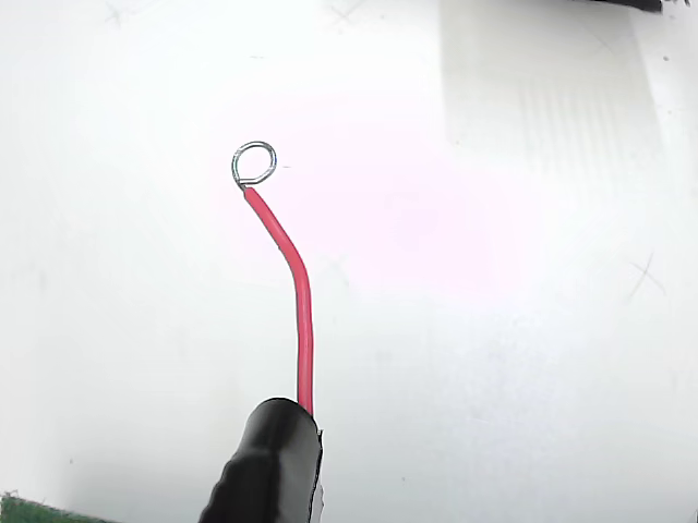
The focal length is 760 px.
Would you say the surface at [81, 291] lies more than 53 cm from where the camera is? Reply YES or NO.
NO
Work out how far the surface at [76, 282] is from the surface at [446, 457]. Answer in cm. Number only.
14.5
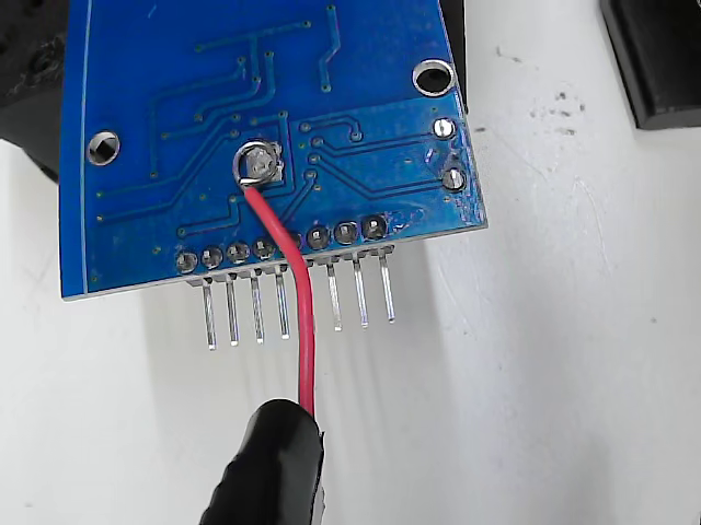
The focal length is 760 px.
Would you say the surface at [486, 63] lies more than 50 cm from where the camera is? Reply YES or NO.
NO
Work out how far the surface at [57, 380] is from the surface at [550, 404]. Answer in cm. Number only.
15.8
